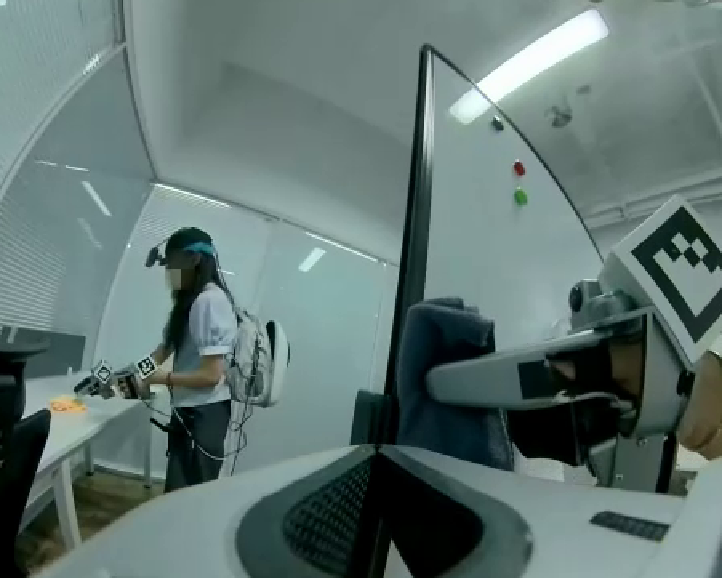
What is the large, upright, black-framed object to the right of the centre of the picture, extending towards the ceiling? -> A whiteboard
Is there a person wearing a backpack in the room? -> Yes
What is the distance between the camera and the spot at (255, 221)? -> about 2.06m
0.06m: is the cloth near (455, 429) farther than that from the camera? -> yes
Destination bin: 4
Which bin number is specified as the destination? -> Bin 4
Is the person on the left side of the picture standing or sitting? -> The person is standing.
